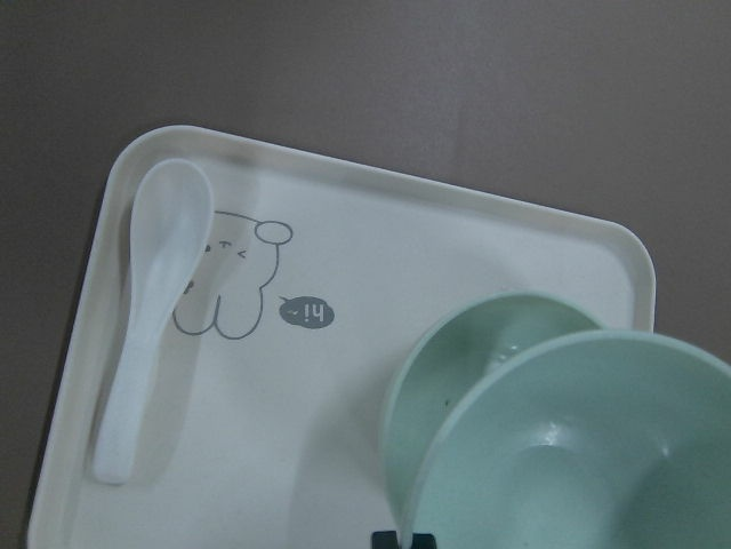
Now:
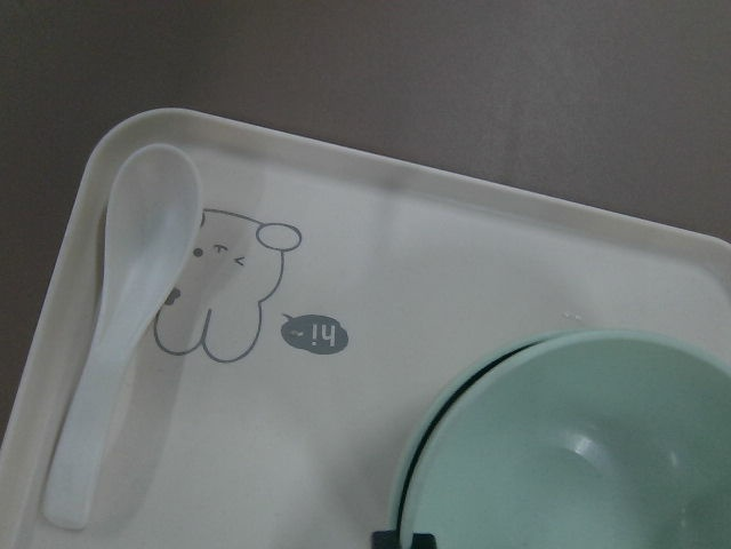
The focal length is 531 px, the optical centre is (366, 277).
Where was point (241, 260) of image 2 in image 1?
[243, 253]
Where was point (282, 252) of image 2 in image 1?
[277, 245]
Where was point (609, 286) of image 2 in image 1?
[536, 263]
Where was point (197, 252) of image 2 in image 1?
[206, 248]
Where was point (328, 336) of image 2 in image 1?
[318, 314]
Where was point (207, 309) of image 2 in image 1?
[217, 295]
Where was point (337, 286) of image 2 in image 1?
[323, 272]
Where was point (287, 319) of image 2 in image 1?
[284, 301]
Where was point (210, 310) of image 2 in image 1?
[220, 296]
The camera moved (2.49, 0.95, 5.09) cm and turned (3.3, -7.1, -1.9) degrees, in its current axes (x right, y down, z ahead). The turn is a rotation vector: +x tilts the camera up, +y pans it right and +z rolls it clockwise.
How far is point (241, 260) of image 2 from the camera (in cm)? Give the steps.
Same point in image 1: (243, 253)
Lens distortion: small
Corrected for the turn = (243, 253) rotated by (-3.3, 7.1, 1.9) degrees = (311, 281)
Disparity in x = 311 - 241 = 70 px
Pixels from centre = 311 - 366 = -55 px
Depth = (focal length * move right - pixels from centre * move ahead) / disparity = (531 * 2.49 - (-55) * 5.09) / 70 = (1322.19 - (-279.95)) / 70 = 1602.14 / 70 = 22.9 cm
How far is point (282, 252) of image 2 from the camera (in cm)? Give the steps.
Same point in image 1: (277, 245)
Lens distortion: small
Corrected for the turn = (277, 245) rotated by (-3.3, 7.1, 1.9) degrees = (344, 274)
Disparity in x = 344 - 282 = 62 px
Pixels from centre = 344 - 366 = -22 px
Depth = (focal length * move right - pixels from centre * move ahead) / disparity = (531 * 2.49 - (-22) * 5.09) / 62 = (1322.19 - (-111.98)) / 62 = 1434.17 / 62 = 23.1 cm
